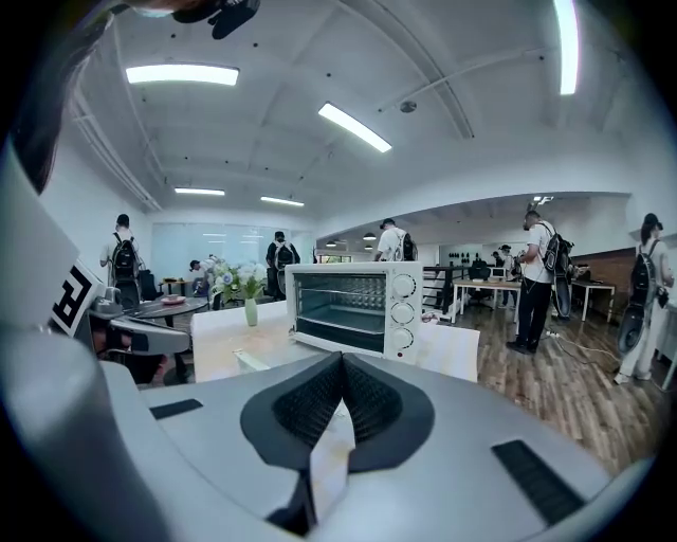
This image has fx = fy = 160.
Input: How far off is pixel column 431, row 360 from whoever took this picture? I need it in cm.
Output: Roughly 39.7 cm.
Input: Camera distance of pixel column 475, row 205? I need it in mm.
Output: Roughly 2583 mm.
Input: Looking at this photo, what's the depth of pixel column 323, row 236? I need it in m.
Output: Roughly 5.676 m.
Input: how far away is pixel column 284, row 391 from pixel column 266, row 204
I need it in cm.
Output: Roughly 604.8 cm.
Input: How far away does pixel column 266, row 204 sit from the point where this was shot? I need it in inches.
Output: Roughly 195.0 in.
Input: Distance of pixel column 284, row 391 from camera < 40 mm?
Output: No.
